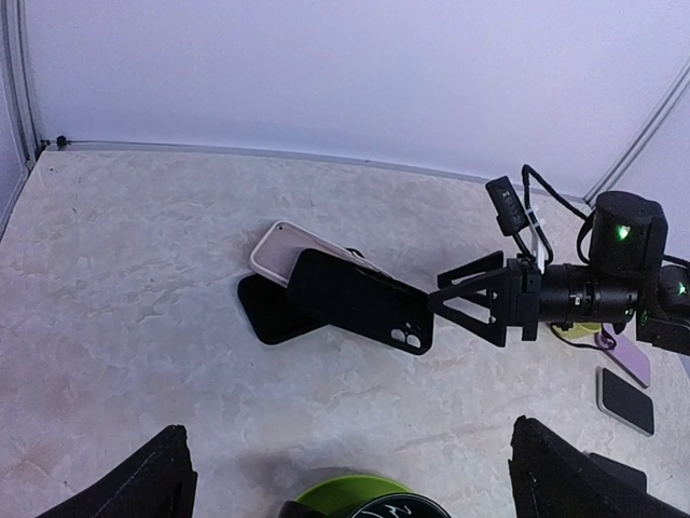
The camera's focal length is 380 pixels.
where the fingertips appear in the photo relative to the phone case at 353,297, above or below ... Below.
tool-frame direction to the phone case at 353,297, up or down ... Down.
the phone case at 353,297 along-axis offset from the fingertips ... 256 mm.
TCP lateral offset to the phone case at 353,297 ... Right: 7 mm.
